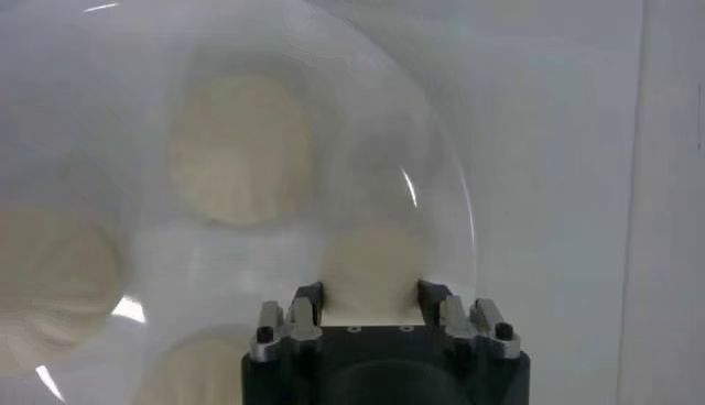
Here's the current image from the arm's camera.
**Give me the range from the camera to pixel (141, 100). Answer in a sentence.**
The distance from the camera to pixel (141, 100) is 190 millimetres.

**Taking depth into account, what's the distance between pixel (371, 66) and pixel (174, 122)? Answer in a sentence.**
Pixel (371, 66) and pixel (174, 122) sit about 116 millimetres from each other.

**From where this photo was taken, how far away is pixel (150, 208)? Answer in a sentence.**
Pixel (150, 208) lies at roughly 198 millimetres from the camera.

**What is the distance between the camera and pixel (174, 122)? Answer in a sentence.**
Pixel (174, 122) sits 197 millimetres from the camera.

